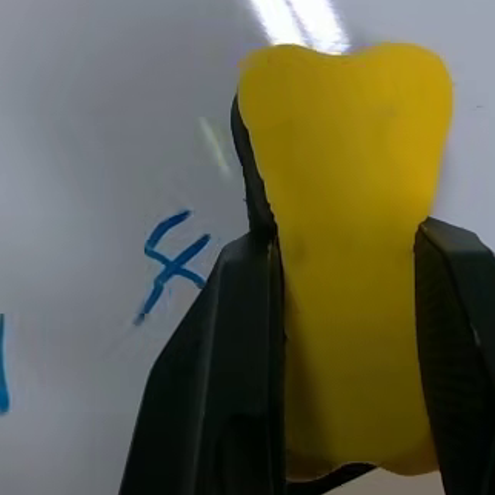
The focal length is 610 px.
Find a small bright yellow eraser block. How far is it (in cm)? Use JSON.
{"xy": [348, 129], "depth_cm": 9.5}
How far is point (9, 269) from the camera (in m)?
0.137
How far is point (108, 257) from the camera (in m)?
0.137
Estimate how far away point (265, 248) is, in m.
0.087
